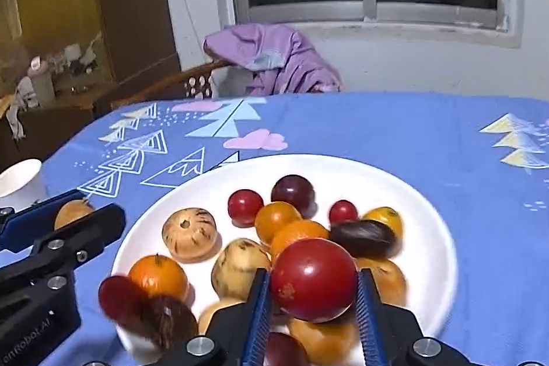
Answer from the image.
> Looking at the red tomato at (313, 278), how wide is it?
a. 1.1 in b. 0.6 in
a
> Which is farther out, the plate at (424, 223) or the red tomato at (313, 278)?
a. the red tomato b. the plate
b
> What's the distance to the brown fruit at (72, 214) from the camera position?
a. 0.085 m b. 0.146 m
b
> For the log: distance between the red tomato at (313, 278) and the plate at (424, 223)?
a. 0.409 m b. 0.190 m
b
